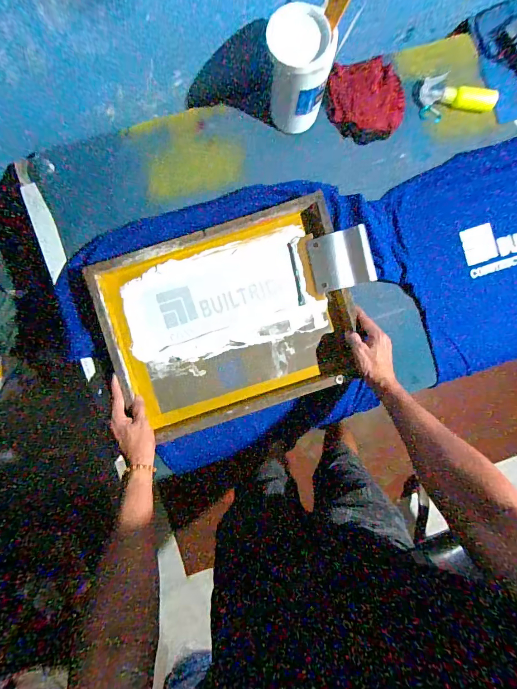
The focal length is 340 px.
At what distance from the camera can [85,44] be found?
54.6 centimetres

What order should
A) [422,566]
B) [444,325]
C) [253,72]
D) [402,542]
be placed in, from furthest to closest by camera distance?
[444,325] > [253,72] > [402,542] > [422,566]

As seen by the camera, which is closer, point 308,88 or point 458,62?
point 308,88

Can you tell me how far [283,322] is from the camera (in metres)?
0.667

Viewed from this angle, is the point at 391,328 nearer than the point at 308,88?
No

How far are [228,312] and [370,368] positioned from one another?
11.16 inches

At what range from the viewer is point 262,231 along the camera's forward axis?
65.9cm

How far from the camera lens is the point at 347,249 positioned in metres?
0.606

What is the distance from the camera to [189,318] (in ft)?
2.186

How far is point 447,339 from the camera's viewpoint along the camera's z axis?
0.707 metres

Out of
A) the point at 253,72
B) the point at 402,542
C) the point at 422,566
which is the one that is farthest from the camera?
the point at 253,72

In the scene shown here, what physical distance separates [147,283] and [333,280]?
0.353 m

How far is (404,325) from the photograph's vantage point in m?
0.709

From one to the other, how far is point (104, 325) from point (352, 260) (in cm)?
46.3

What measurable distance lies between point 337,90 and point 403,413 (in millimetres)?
631

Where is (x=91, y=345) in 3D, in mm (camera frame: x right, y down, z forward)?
(-335, 2, 685)

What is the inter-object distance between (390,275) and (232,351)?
347mm

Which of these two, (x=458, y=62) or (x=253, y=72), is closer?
(x=253, y=72)

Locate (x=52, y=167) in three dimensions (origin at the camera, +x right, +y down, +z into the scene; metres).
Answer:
(-0.383, -0.330, 0.636)

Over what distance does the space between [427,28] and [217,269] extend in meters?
0.644

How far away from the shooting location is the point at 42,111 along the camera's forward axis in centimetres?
57.5

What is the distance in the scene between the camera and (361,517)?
24.38 inches

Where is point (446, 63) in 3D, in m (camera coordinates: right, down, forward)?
(0.400, -0.599, 0.728)
